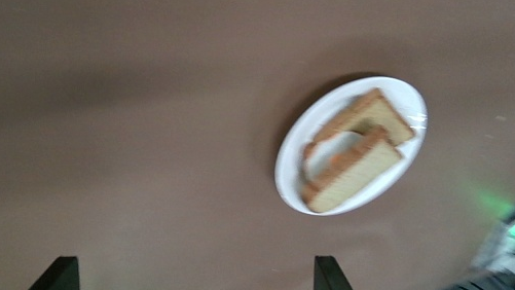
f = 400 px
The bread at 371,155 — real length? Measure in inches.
Probably 5.2 inches.
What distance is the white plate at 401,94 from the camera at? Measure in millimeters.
511 millimeters.
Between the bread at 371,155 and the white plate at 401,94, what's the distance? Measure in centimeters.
That's roughly 9.1 centimeters.
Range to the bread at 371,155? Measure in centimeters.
Depth: 49.6 centimeters.
